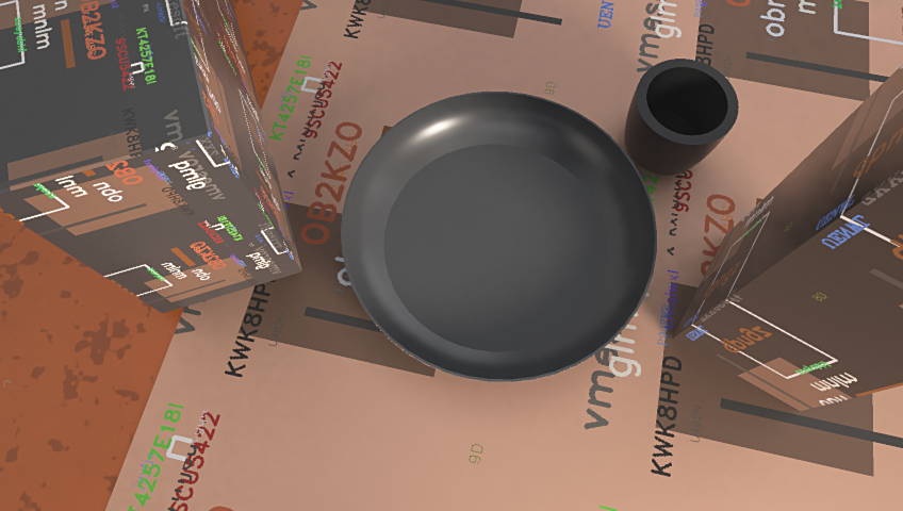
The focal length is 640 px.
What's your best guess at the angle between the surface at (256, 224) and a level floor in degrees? 90
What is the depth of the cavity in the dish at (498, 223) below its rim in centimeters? 2.1
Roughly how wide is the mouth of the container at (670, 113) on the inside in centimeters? 3.8
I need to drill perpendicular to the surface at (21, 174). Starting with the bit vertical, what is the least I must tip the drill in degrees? 0
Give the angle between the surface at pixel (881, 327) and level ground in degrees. 90
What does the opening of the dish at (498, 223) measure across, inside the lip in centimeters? 14.1
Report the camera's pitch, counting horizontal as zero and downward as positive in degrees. 69
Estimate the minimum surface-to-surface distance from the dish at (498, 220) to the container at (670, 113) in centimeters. 1.2
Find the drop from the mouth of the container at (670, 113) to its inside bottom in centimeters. 3.3
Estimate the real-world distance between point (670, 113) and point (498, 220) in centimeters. 11.1
